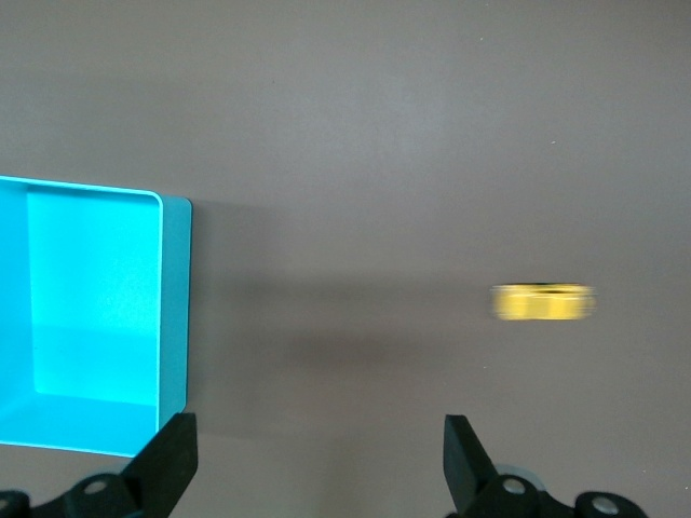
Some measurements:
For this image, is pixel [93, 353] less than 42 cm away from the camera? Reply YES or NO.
NO
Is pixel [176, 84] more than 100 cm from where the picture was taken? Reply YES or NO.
NO
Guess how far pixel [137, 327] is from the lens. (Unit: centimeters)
57.9 cm
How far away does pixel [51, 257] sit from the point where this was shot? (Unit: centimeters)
56.7 cm
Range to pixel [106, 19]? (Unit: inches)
20.2 in
